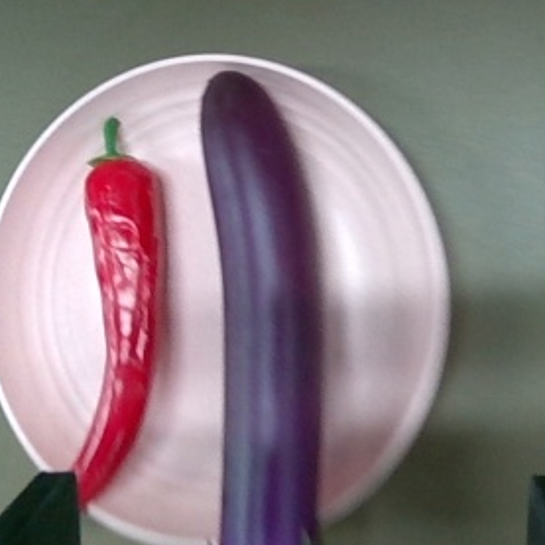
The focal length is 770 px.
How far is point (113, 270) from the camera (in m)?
0.31
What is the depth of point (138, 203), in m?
0.31
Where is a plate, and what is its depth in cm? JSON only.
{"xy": [380, 250], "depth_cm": 31.0}
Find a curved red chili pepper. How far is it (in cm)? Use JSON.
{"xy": [122, 187], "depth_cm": 31.4}
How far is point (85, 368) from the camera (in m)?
0.33
